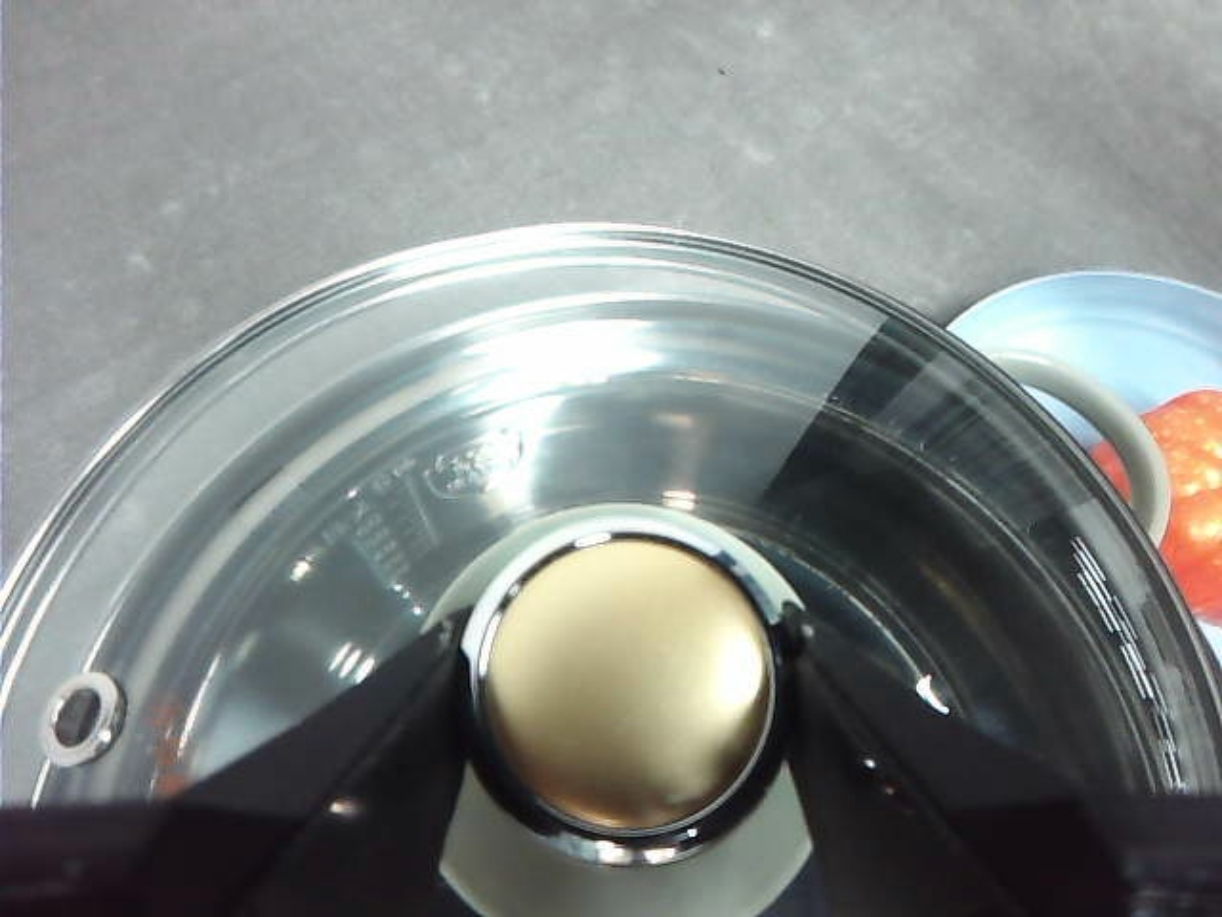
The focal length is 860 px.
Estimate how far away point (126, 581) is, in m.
0.160
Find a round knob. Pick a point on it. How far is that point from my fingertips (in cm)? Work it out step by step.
Where the fingertips would meet: at (624, 634), depth: about 13.3 cm
Round knob: at (631, 663), depth: about 11.2 cm
Ahead = object depth - fingertip depth = 11.2 - 13.3 = -2.1 cm
Right of the fingertips: about 0.1 cm
Down from the fingertips: about -0.1 cm
Distance = sqrt(ahead^2 + right^2 + down^2) = sqrt((-2.1)^2 + 0.1^2 + (-0.1)^2) = 2.1 cm
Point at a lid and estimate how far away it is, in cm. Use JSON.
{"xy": [273, 526], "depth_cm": 17.1}
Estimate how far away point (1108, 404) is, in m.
0.234
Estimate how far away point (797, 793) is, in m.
0.126
